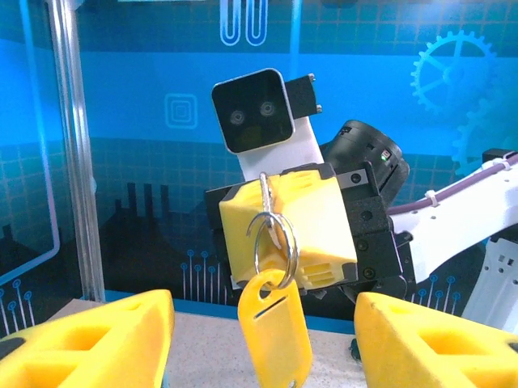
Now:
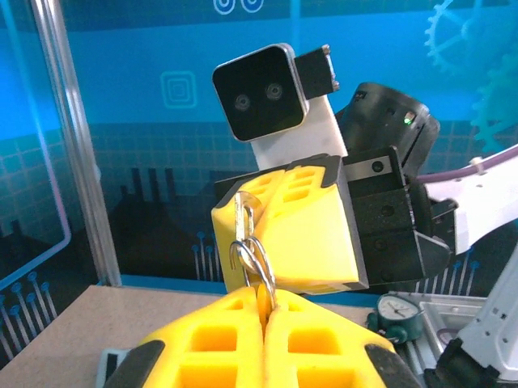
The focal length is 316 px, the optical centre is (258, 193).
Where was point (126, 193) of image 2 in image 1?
[120, 207]
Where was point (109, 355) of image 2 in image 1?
hidden
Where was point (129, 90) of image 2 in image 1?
[134, 108]
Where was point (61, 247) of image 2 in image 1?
[48, 257]
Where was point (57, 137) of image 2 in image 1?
[59, 147]
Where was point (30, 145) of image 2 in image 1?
[31, 152]
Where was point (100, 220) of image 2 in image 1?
[91, 232]
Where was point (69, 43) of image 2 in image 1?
[80, 61]
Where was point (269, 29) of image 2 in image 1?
[270, 61]
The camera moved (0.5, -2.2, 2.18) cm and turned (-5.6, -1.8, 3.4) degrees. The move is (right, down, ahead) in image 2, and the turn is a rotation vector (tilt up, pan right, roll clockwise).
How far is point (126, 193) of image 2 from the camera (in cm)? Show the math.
Match in image 1: (120, 207)
Lens distortion: small
Corrected for the turn = (120, 207) rotated by (5.6, 1.8, -3.4) degrees = (132, 184)
Disparity in y = 184 - 193 = -9 px, too small to triangulate
Estimated depth ≈ 77.7 cm
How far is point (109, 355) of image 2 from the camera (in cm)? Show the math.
Match in image 1: hidden, so can't triangulate
Estimated depth ≈ 55.3 cm
